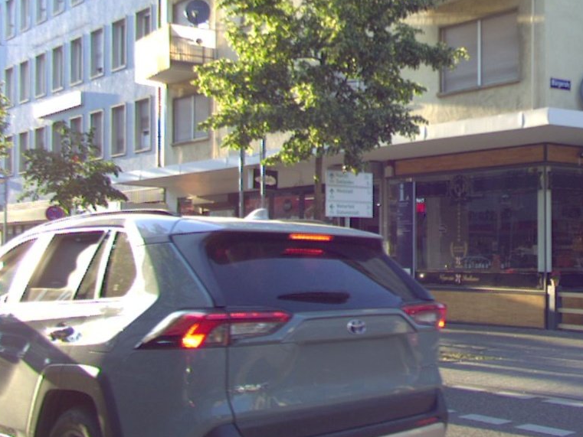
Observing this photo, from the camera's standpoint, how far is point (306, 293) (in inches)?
138

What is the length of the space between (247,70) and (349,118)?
6.87 ft

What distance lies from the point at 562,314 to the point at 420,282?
1103 centimetres

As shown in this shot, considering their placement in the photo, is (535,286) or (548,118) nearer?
(548,118)

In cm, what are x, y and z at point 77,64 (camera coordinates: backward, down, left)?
(-3291, -593, 821)

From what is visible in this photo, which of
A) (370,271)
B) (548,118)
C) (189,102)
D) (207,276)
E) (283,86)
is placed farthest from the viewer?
(189,102)

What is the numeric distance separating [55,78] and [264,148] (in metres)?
19.7

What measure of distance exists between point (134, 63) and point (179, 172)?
7867mm

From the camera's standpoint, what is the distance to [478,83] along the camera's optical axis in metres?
16.0

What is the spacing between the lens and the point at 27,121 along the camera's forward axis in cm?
3626

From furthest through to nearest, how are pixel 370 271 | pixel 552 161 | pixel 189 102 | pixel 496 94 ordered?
pixel 189 102 > pixel 496 94 > pixel 552 161 > pixel 370 271

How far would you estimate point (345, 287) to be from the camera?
11.8ft

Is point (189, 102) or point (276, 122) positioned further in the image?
point (189, 102)

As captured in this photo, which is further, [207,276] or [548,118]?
[548,118]

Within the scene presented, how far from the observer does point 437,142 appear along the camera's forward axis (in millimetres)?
14933

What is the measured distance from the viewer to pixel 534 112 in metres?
12.5

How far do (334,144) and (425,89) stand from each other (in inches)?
78.7

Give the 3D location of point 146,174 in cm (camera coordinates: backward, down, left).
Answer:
(-2364, -122, 407)

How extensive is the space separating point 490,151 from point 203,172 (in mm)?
8406

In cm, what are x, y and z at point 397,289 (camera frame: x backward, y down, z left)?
(-389, 36, -54)

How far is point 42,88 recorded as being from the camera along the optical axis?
35.8m

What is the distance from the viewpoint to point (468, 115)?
52.7 ft

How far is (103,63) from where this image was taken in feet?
99.7
